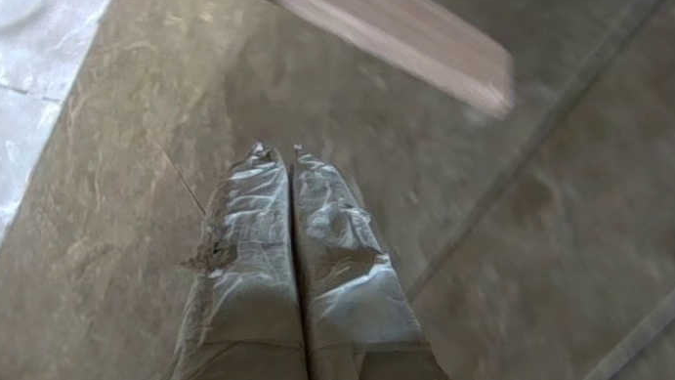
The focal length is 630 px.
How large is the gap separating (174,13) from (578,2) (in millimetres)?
359

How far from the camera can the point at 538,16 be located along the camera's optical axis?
314 mm

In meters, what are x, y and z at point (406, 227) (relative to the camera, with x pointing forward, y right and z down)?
(0.335, 0.034, 0.019)

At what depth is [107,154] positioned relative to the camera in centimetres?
58.1

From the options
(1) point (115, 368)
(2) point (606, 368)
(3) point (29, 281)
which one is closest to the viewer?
(2) point (606, 368)

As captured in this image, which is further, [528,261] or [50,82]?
[50,82]

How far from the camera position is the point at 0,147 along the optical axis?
658 millimetres

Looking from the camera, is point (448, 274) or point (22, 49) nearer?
point (448, 274)

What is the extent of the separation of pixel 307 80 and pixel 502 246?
17.4 cm

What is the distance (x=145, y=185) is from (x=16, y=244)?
278 millimetres

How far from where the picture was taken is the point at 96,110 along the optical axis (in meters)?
0.614

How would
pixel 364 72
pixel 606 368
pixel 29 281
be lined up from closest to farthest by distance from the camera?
pixel 606 368
pixel 364 72
pixel 29 281

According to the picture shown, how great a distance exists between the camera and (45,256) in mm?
633

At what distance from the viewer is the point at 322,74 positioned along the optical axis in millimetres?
401

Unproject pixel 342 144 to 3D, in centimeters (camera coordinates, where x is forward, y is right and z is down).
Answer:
(37.7, 0.1, -2.7)

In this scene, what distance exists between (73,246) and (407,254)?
39.5 cm

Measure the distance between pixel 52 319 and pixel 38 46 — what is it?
28.7cm

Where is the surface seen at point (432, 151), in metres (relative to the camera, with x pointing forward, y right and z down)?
(0.335, 0.046, -0.019)

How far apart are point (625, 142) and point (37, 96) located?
1.932 ft

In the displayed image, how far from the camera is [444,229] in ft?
1.053

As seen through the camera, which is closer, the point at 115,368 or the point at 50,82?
the point at 115,368

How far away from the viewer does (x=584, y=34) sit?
29.9 cm

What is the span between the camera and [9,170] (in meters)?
0.679
